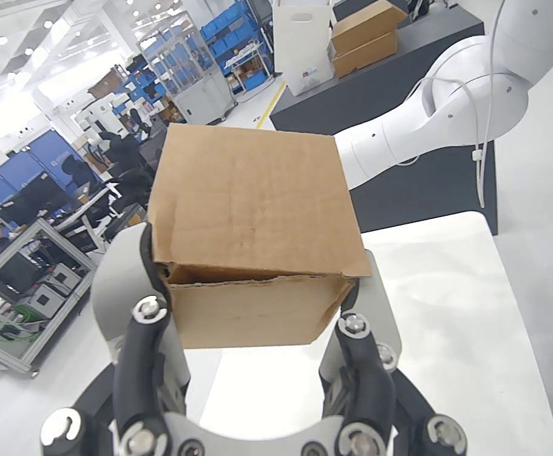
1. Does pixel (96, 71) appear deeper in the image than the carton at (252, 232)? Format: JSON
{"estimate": true}
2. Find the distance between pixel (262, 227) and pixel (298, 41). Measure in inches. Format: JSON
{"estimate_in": 48}
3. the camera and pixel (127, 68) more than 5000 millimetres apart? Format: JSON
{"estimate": true}
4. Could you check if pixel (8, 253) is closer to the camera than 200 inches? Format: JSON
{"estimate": true}
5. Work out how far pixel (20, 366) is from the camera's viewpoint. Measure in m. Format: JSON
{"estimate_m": 2.17}
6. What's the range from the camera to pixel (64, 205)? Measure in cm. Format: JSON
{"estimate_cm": 275}
